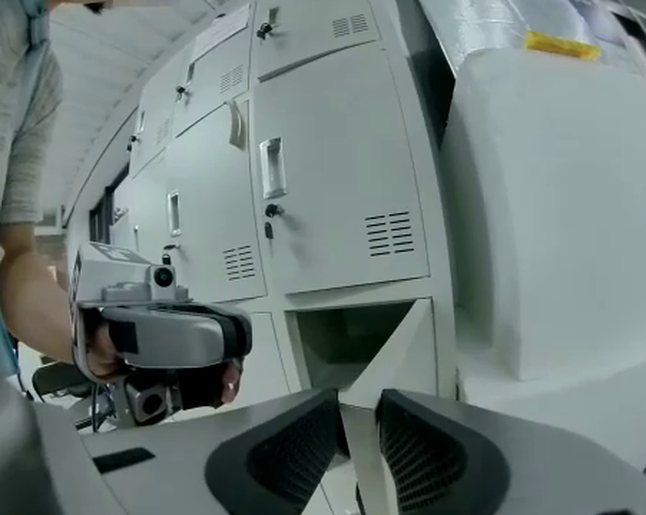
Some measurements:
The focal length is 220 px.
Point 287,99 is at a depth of 0.367 meters.
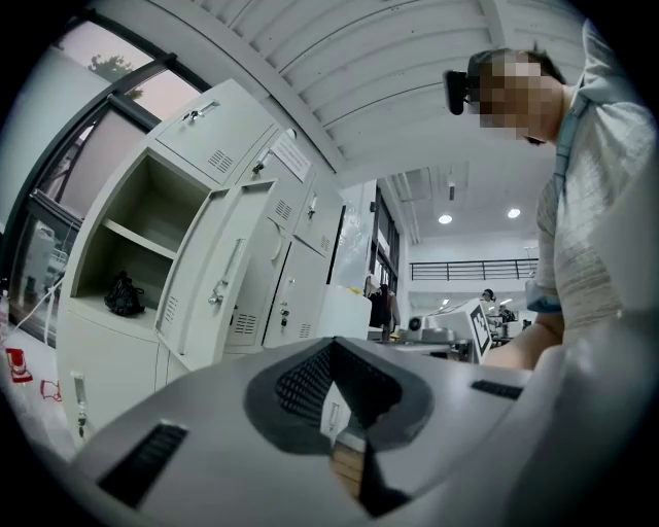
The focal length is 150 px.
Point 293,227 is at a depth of 0.622 meters.
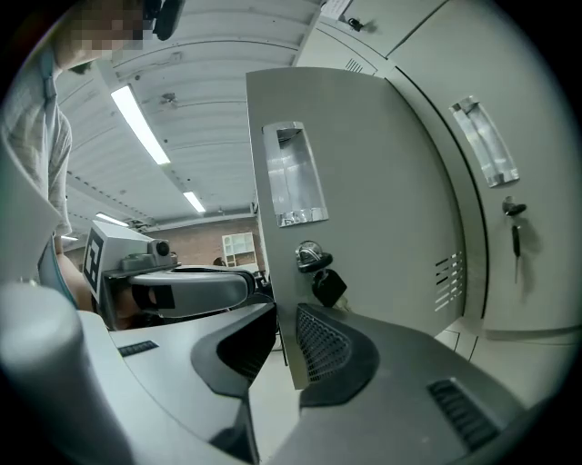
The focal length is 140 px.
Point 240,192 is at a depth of 3.664 meters.
